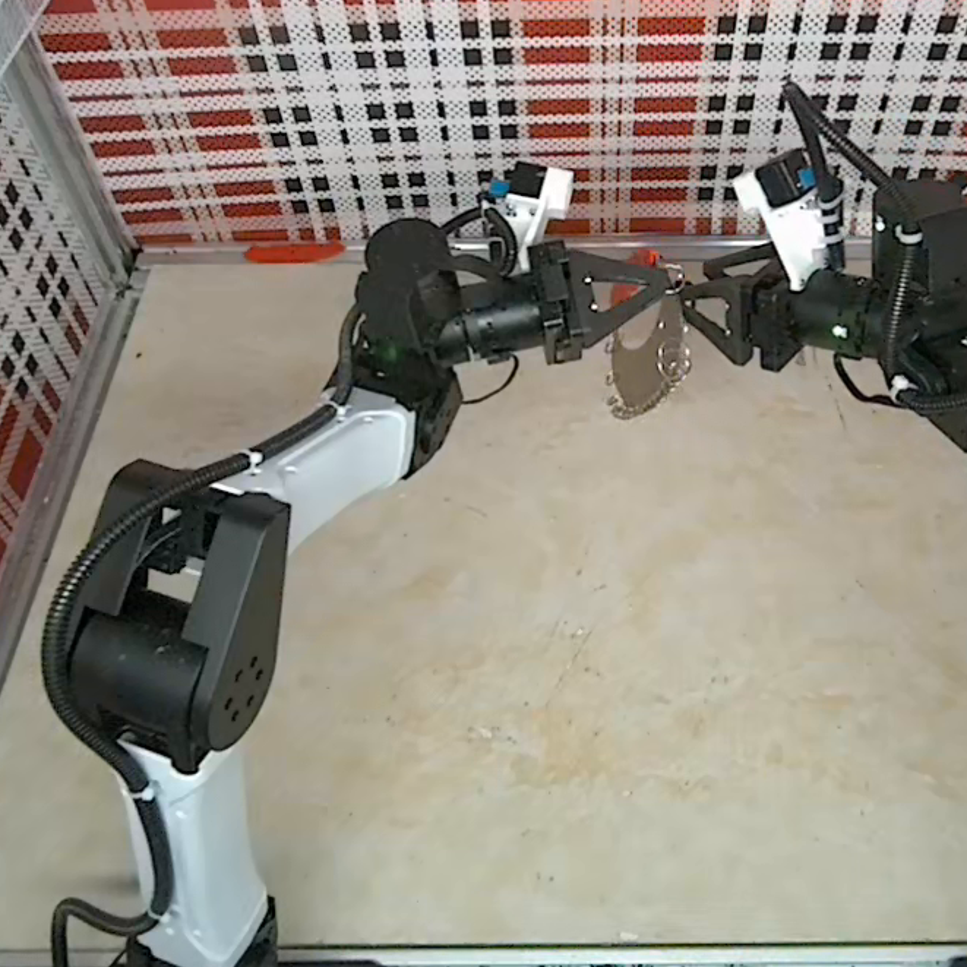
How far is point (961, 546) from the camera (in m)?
0.998
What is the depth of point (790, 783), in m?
0.863
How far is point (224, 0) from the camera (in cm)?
104.1
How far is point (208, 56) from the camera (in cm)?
109.4
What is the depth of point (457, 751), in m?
0.877
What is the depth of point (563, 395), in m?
1.101
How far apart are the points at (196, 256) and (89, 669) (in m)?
0.842
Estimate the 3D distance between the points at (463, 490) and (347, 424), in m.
0.396
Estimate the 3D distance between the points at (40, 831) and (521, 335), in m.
0.545
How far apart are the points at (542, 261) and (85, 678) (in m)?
0.390
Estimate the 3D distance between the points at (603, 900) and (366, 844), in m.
0.188
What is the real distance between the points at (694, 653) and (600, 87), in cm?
58.8
